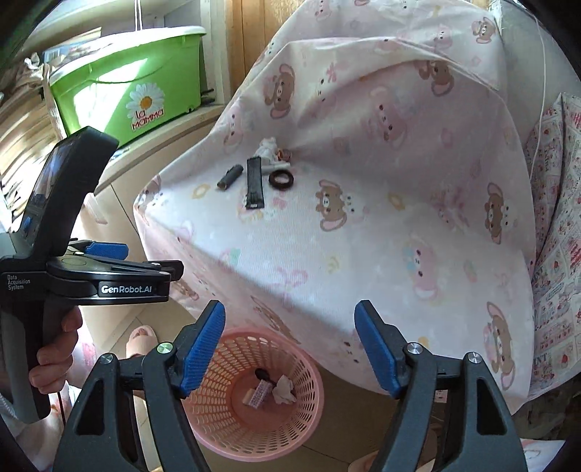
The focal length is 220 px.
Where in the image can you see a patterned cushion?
(559,218)

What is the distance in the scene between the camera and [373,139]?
25.9 centimetres

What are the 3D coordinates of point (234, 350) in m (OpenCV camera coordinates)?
(-0.112, 0.213, 0.404)

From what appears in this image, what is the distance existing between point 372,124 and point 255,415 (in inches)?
24.42

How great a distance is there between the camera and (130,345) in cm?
45.7

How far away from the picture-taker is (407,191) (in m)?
0.280

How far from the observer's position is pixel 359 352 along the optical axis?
16.5 centimetres

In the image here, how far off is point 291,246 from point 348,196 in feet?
0.367

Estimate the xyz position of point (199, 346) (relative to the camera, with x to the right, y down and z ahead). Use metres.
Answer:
(-0.036, 0.041, 0.078)

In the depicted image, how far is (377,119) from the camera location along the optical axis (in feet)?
0.769

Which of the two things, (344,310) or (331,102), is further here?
(331,102)

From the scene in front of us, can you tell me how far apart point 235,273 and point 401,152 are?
256 mm

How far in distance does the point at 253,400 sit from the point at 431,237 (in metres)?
0.476

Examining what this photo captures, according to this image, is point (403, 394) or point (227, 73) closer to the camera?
point (403, 394)

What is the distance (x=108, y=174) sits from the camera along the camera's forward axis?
35.0cm

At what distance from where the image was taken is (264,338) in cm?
37.4

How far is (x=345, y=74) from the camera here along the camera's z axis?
214 mm

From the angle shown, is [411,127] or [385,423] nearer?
[411,127]
